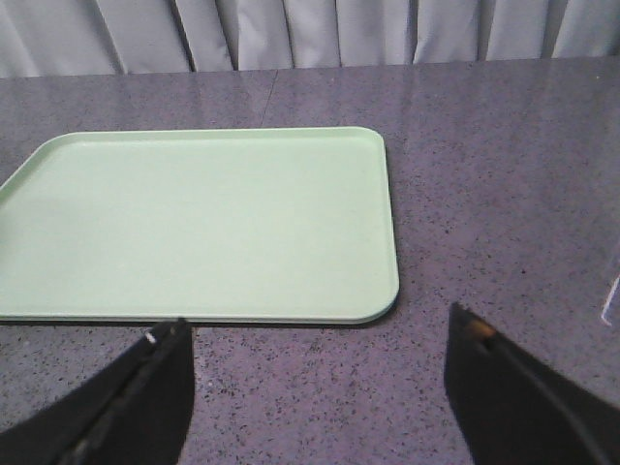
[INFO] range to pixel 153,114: 60.4 cm.
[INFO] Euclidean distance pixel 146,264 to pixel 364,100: 35.1 cm.
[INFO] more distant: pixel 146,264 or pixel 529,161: Pixel 529,161.
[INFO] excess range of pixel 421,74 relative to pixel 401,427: 37.9 cm.
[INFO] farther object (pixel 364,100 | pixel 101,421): Pixel 364,100.
